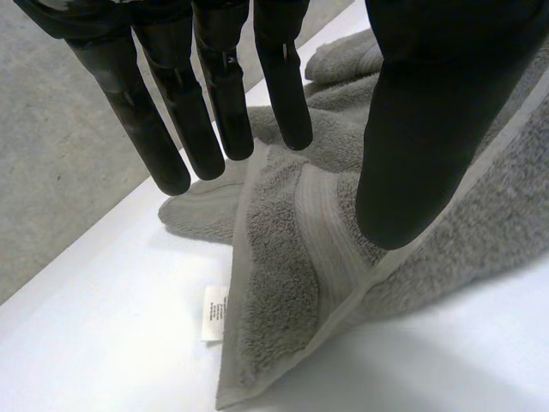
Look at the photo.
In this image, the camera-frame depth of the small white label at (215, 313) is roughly 0.373 metres.
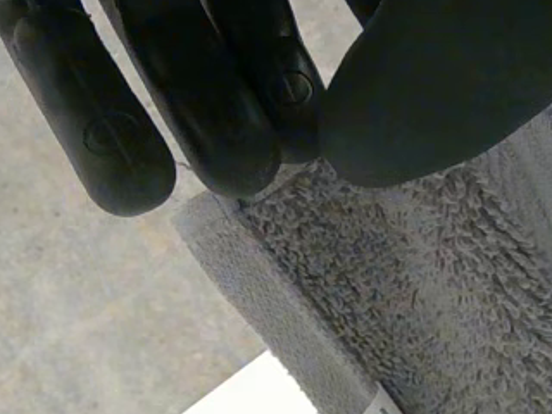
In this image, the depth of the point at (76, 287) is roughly 0.629 metres.
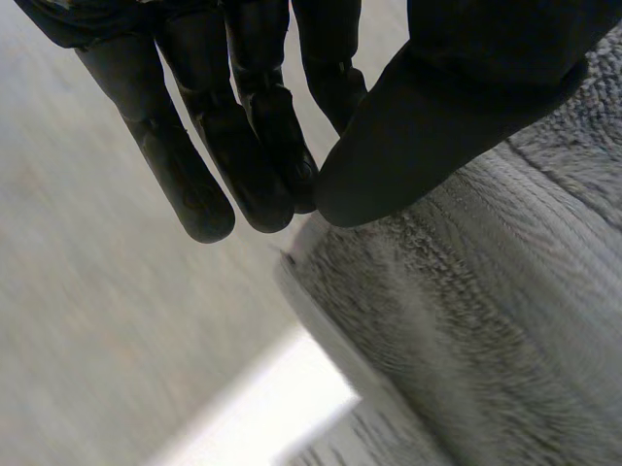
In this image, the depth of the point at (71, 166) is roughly 0.509 metres.
